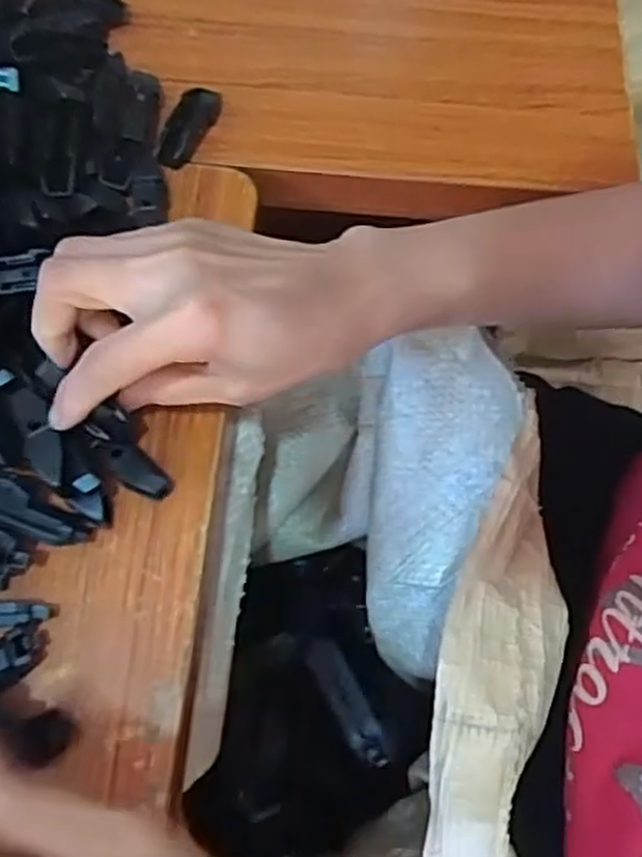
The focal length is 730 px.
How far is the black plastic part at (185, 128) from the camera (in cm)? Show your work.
Edge pixels: (211, 90), (164, 166)
True span ≈ 4.7 cm
Span in pixels = √((211 - 164)² + (166 - 90)²) = 89 px
Depth = focal length · true span / span in pixels = 730 · 4.7 / 89 = 38.6 cm
